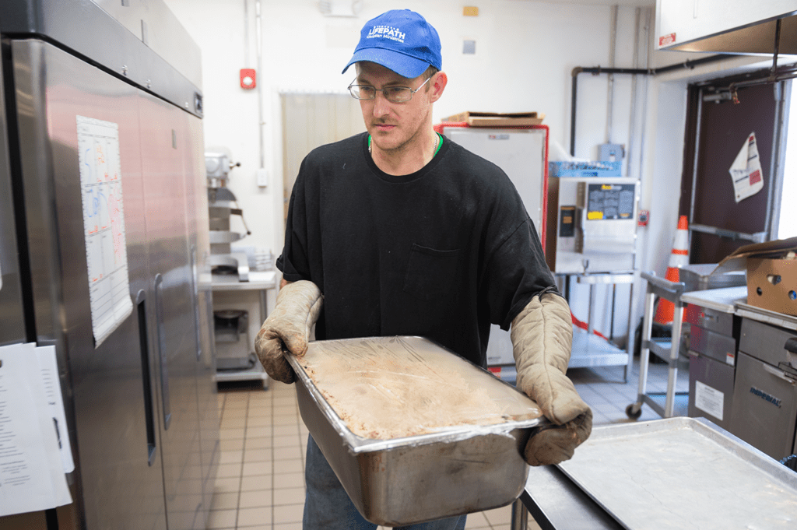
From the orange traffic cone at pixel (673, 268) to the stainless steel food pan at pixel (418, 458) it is 11.2 ft.
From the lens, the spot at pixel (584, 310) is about 14.8 ft away.
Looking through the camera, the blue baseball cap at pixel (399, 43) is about 5.3 ft away.
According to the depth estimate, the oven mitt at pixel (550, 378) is 4.5 ft from the camera.
